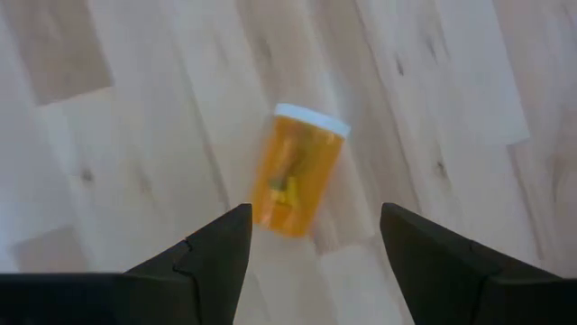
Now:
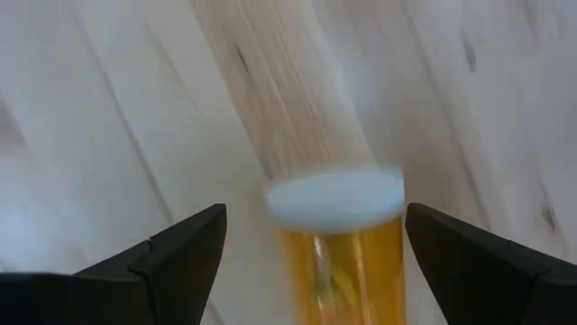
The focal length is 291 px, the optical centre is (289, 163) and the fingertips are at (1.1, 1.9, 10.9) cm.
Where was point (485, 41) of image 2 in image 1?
[408, 59]
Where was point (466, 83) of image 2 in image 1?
[397, 82]
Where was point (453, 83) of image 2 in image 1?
[390, 80]
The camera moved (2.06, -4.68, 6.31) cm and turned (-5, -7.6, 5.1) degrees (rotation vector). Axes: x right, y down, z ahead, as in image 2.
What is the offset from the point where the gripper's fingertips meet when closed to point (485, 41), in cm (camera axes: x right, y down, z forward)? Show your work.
In image 1: (408, 59)
Lens distortion: small
Corrected for the turn = (408, 59) rotated by (5, 7.6, -5.1) degrees = (450, 8)
Parallax in x = 450 - 485 = -35 px
Pixels from centre = 450 - 289 = 161 px
Depth = (focal length · move right - pixels from centre · move ahead) / parallax = (291 · 2.06 - 161 · 6.31) / (-35) = (599.46 - 1015.91) / (-35) = -416.45 / (-35) = 11.9 cm
Right of the camera = (x - centre x) · depth / focal length = (485 - 289) · 11.9 / 291 = 8.0 cm
Down from the camera = (y - centre y) · depth / focal length = (41 - 163) · 11.9 / 291 = -5.0 cm
Offset = (right, down, depth) - fingertips = (8.0, -5.0, 11.9) - (1.1, 1.9, 10.9) = (6.9, -6.9, 1.0) cm
Would closing now pinch that exact spot? no
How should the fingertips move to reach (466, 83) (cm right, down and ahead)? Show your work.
In image 1: (397, 82)
Lens distortion: small
Corrected for the turn = (397, 82) rotated by (5, 7.6, -5.1) degrees = (438, 36)
Parallax in y = 36 - 83 = -47 px
Pixels from centre = 36 - 163 = -127 px
Depth = (focal length · move down - pixels from centre · move ahead) / parallax = (291 · (-4.68) - (-127) · 6.31) / (-47) = (-1361.88 - (-801.37)) / (-47) = -560.51 / (-47) = 11.9 cm
Right of the camera = (x - centre x) · depth / focal length = (466 - 289) · 11.9 / 291 = 7.2 cm
Down from the camera = (y - centre y) · depth / focal length = (83 - 163) · 11.9 / 291 = -3.3 cm
Offset = (right, down, depth) - fingertips = (7.2, -3.3, 11.9) - (1.1, 1.9, 10.9) = (6.1, -5.2, 1.0) cm
Would closing now pinch that exact spot? no
